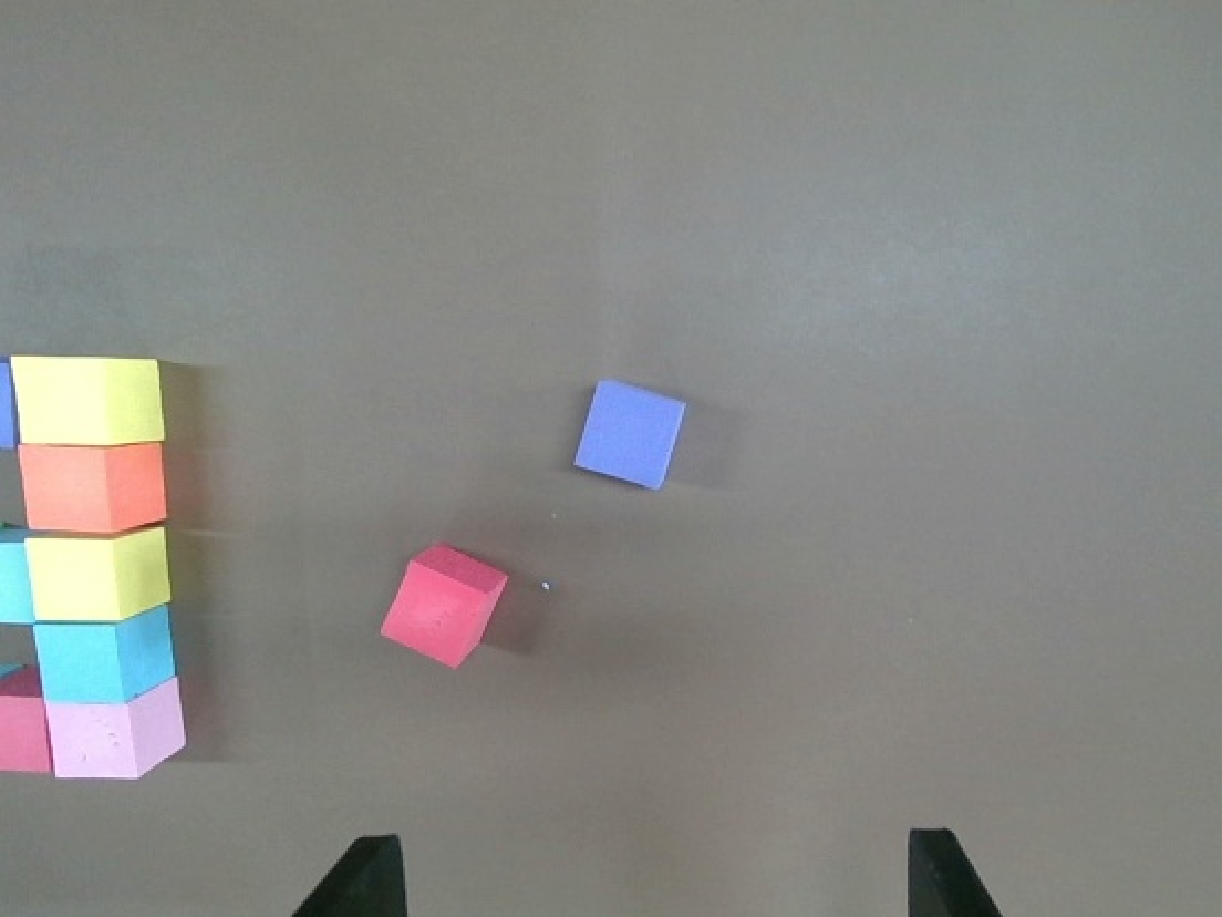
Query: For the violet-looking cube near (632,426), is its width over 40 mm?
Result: yes
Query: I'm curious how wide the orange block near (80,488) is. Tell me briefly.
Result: The width of the orange block near (80,488) is 60 mm.
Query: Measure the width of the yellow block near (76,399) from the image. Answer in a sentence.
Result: The estimated width of the yellow block near (76,399) is 59 mm.
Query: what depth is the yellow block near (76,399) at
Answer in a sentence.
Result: From the look of it, the yellow block near (76,399) is 581 mm from the camera.
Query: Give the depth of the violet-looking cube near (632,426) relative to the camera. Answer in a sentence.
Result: The camera is separated from the violet-looking cube near (632,426) by 579 mm.
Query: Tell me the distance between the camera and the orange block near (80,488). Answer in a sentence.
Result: From the lens, the orange block near (80,488) is about 594 mm away.
